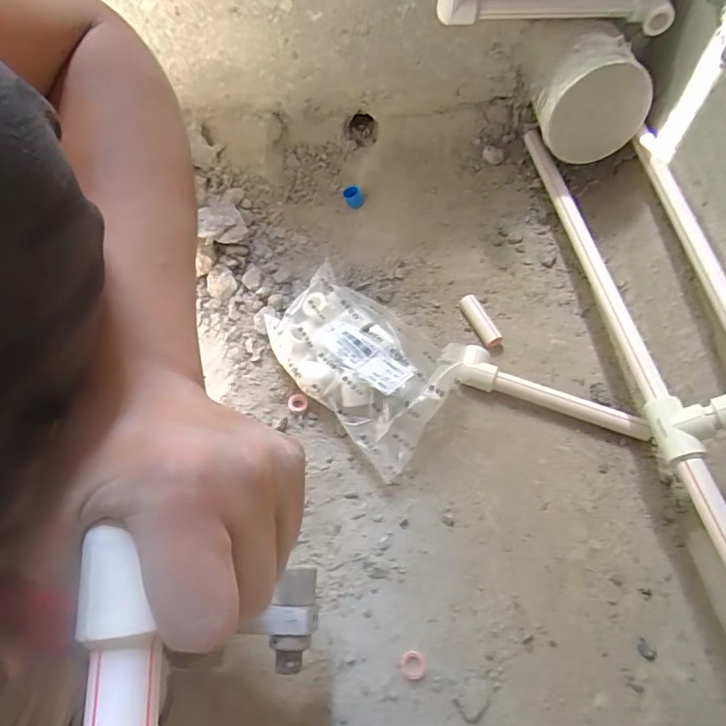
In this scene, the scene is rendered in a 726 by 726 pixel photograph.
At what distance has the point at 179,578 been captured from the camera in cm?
14.3

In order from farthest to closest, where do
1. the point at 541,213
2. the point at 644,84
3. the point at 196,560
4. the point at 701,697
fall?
the point at 541,213 → the point at 644,84 → the point at 701,697 → the point at 196,560

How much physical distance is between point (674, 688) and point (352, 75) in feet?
2.411

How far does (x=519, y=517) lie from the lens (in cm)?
48.3

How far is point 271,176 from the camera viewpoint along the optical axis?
68.2 cm

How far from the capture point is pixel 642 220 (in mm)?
587

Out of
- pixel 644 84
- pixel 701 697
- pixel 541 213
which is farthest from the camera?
pixel 541 213

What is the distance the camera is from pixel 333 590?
46.6cm

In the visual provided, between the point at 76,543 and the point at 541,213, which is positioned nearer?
the point at 76,543

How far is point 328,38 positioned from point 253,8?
0.090 meters

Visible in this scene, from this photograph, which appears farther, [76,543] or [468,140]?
[468,140]

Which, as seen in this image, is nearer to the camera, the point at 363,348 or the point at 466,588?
the point at 466,588

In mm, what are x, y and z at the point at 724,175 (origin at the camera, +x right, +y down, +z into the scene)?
(352, -183, 480)

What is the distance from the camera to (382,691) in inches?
16.72

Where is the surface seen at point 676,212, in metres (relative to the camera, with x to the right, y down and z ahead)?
(0.356, -0.171, 0.559)

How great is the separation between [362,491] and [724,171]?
476 millimetres

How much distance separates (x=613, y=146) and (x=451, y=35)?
0.757 feet

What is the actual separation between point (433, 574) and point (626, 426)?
0.790 feet

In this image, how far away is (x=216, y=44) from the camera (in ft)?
1.938

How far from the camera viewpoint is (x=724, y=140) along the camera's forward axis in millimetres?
481

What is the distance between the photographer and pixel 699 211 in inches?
20.37

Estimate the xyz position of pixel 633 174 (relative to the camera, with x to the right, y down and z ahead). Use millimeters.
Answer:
(340, -238, 620)

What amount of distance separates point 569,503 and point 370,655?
0.236 metres
